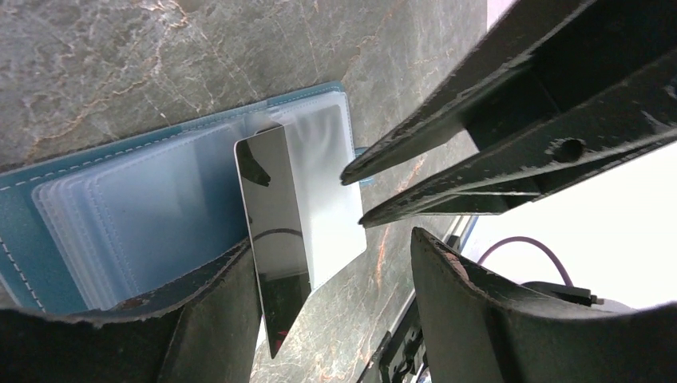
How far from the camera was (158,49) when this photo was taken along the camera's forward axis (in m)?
0.11

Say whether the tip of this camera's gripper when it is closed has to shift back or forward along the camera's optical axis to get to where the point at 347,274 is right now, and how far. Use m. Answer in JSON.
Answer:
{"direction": "forward", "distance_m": 0.083}

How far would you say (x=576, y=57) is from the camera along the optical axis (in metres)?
0.12

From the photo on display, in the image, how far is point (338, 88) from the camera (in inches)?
7.72

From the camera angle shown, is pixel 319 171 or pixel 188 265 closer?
pixel 188 265

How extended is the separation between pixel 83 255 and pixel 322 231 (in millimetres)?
99

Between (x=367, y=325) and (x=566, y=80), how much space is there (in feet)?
0.70

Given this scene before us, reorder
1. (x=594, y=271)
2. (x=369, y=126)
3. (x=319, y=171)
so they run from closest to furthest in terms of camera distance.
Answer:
(x=319, y=171), (x=369, y=126), (x=594, y=271)

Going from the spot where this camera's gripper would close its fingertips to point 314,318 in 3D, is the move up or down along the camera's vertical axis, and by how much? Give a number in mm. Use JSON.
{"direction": "down", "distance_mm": 58}

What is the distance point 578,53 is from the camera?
123mm

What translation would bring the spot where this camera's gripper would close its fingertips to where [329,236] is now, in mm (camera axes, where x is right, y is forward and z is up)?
(-6, 30, -4)

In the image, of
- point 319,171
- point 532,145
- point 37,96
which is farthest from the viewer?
point 319,171

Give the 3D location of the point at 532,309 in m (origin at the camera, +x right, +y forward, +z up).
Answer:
(0.035, 0.064, -0.022)

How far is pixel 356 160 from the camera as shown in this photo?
14.7 cm

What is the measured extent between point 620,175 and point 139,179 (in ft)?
1.93

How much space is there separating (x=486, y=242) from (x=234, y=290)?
0.59 metres

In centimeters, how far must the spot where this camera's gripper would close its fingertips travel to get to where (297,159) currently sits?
3.9

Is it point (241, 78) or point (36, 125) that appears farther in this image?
point (241, 78)

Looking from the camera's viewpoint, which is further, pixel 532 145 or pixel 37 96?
pixel 532 145

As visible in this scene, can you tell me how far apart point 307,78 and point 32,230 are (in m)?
0.12

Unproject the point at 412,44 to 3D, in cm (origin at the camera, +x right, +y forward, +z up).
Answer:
(5.3, 26.7, 11.5)

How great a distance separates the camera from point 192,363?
0.232 ft

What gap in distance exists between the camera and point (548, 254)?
23.67 inches

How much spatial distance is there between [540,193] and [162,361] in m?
0.15

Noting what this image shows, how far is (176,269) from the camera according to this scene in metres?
0.12

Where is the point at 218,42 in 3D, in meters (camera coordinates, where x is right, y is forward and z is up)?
(-0.048, 0.130, 0.057)

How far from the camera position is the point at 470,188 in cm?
13.3
